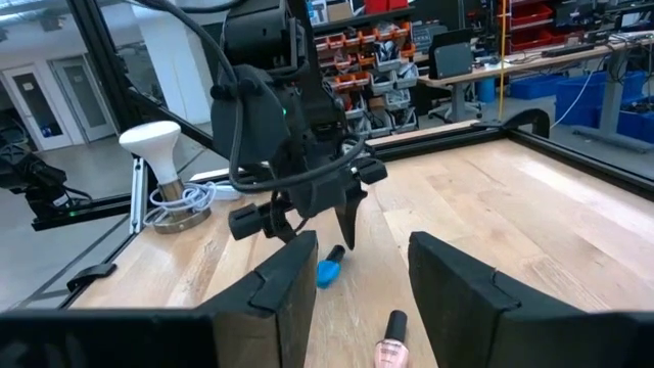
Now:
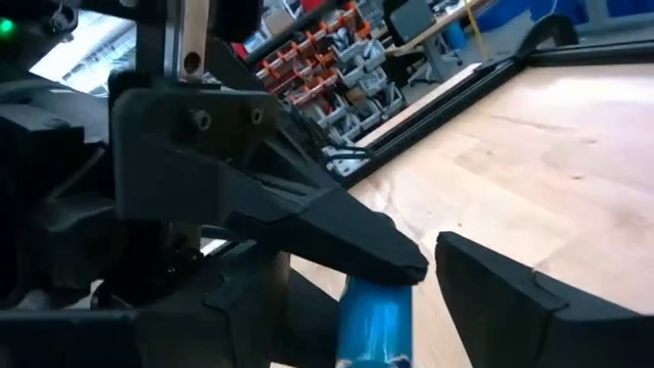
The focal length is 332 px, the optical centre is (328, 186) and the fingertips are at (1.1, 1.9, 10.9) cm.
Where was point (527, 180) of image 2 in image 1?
[462, 202]
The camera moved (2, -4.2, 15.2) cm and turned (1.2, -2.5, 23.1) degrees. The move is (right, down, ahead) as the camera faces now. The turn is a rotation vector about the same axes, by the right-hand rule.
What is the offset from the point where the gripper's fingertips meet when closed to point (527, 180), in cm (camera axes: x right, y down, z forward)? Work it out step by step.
Same point in image 1: (462, 202)
Lens distortion: small
With the camera's turn undone = (462, 202) rotated by (-1.2, 2.5, -23.1) degrees = (476, 151)
Disparity in x = 476 − 527 = -51 px
Pixels from centre = 476 − 328 = 148 px
Depth = (focal length × move right − pixels from centre × move ahead) ÷ disparity = (332 × 2 − 148 × 15.2) ÷ (-51) = (664 − 2249.6) ÷ (-51) = -1585.6 ÷ (-51) = 31.1 cm
Right of the camera ≈ 18.8 cm
Down from the camera ≈ -0.5 cm
From the fingertips = (right, down, depth) − fingertips = (18.8, -0.5, 31.1) − (1.1, 1.9, 10.9) = (17.7, -2.4, 20.2) cm
Would closing now pinch that exact spot? no
